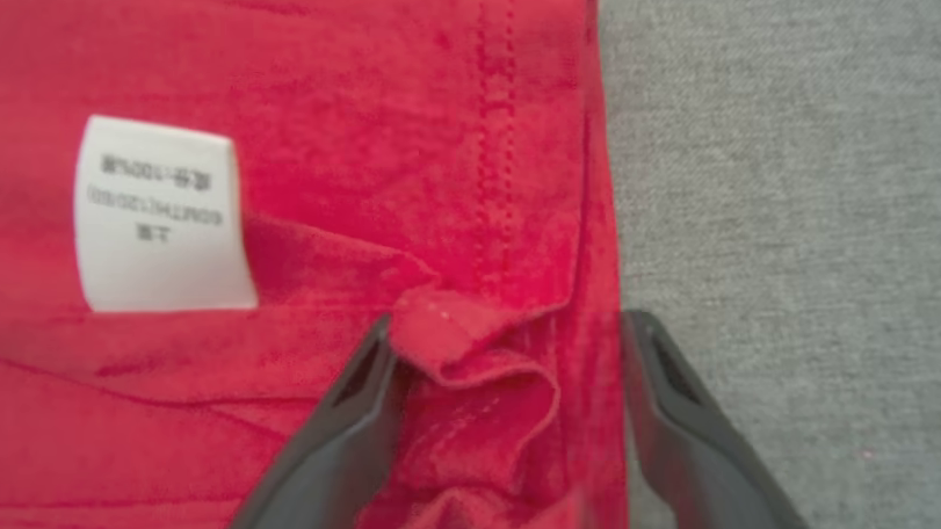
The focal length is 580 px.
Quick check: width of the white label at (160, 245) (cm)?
2.6

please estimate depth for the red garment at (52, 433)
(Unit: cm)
10.5

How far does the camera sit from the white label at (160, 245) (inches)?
3.6

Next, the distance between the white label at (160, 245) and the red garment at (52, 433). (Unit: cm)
4.7

